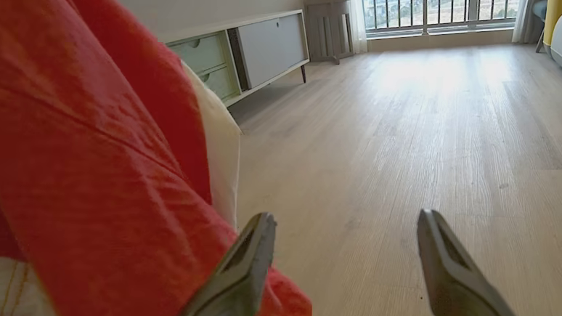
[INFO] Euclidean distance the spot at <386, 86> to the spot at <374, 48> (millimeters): 1481
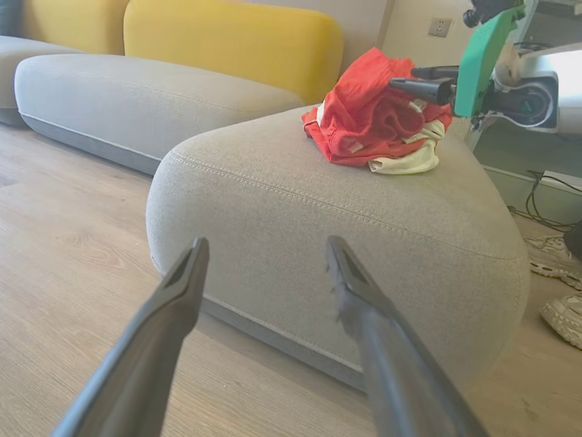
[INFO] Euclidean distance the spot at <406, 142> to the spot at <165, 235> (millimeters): 407
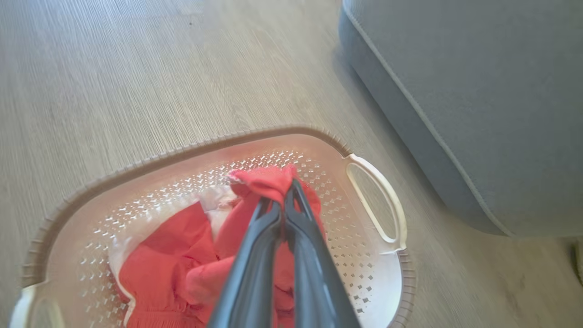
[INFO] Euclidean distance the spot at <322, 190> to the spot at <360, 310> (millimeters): 143
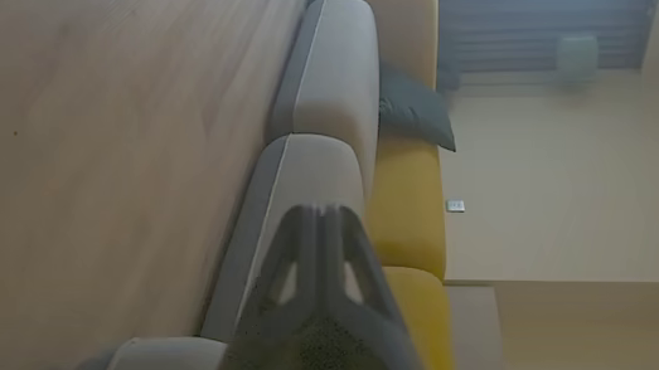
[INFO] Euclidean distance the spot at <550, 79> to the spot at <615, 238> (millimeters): 1502
